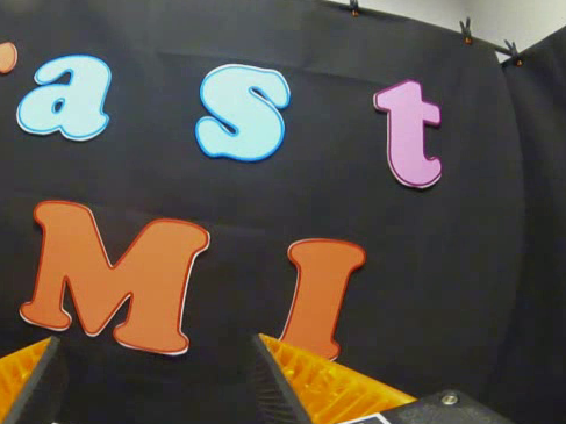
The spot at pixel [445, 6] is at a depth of 1260 millimetres.
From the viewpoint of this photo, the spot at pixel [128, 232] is 644 millimetres away.
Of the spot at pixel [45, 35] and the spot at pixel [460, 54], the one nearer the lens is the spot at pixel [45, 35].
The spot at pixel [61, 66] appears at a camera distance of 683 millimetres.
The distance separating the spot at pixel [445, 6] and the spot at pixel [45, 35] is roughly 1482 millimetres.
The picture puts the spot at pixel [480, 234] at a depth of 772 millimetres.
